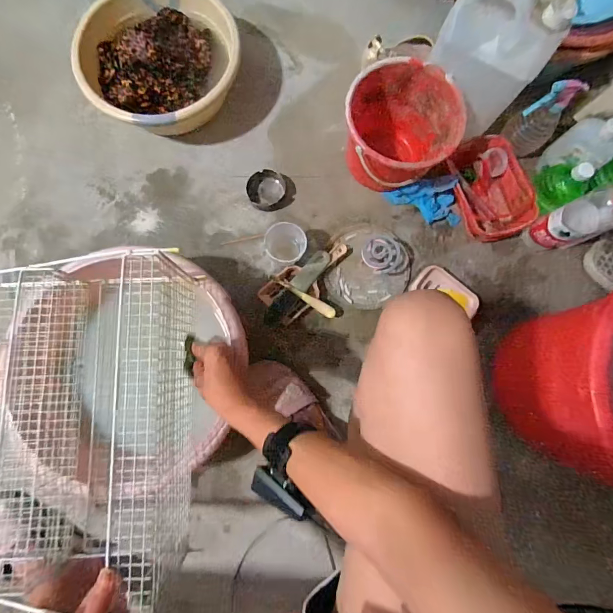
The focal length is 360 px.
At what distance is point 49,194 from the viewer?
2.288ft

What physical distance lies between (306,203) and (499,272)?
1.399 feet

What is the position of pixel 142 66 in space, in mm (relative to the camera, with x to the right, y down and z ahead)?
(-324, -474, 679)

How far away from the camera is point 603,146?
0.693m

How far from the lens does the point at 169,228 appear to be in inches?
28.16

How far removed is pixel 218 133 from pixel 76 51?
298mm

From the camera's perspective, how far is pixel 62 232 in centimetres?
69.1

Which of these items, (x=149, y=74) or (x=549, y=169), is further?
(x=549, y=169)

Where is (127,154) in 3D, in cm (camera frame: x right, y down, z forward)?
(-37.8, -32.2, 73.0)

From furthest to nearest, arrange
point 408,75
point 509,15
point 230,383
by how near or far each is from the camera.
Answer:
point 408,75 > point 509,15 > point 230,383

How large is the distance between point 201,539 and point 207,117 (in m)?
0.790

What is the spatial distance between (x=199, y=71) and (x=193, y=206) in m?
0.278

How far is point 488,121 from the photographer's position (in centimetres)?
69.1

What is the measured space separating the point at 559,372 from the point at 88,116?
37.67 inches

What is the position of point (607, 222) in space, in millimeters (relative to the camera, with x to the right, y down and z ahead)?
(510, -146, 643)

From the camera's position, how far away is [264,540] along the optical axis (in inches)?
26.49

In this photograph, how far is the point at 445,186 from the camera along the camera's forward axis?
0.724 metres

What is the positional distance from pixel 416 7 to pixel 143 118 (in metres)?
0.631

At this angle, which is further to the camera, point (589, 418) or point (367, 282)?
point (367, 282)

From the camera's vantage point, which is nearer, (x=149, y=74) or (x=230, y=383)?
(x=230, y=383)

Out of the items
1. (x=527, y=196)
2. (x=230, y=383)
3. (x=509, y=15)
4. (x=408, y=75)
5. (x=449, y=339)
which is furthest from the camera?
(x=527, y=196)

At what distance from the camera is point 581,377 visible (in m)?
0.464

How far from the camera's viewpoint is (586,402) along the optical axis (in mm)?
453
